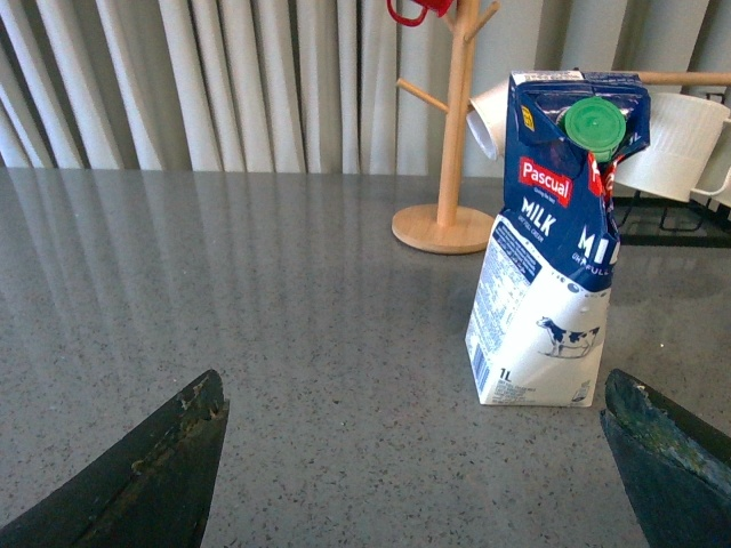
Q: Looking at this photo, would you say pixel (128, 320) is nearer to the camera than the milk at pixel (554, 247)?
[1] Yes
[2] No
A: [2]
Q: depth of pixel (318, 98)
[1] 36.1 centimeters
[2] 67.6 centimeters
A: [2]
Q: What's the depth of pixel (576, 140) in this frame?
[1] 13.0 centimeters
[2] 21.7 centimeters
A: [2]
Q: Need to know if pixel (178, 283) is further from the camera than pixel (543, 414).
[1] Yes
[2] No
A: [1]
